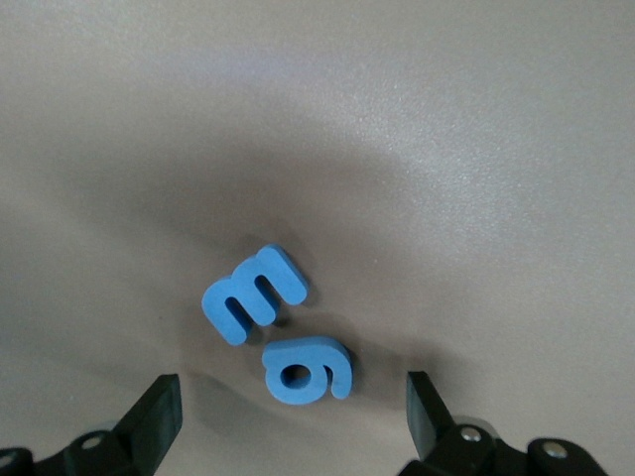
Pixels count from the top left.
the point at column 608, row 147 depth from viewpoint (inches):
5.1
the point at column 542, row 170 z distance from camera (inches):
5.2
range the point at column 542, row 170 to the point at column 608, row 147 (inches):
0.9
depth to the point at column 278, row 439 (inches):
6.3
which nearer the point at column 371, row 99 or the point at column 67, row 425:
point at column 371, row 99
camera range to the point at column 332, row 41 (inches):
5.1
